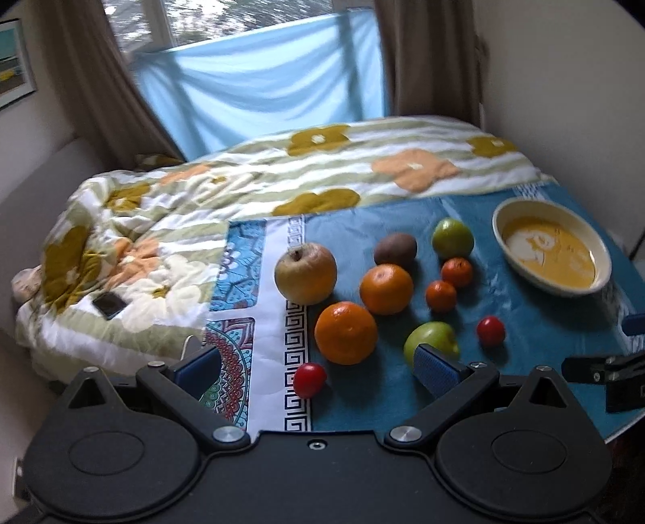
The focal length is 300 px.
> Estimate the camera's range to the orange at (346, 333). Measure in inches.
approximately 10.9 in
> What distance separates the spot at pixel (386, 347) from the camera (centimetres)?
approximately 30.8 cm
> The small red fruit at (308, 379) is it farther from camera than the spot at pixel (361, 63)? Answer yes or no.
no
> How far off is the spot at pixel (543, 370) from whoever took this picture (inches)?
approximately 3.1 in
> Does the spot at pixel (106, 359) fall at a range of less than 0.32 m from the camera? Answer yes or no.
no
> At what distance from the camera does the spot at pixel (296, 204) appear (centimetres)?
approximately 88.7 cm
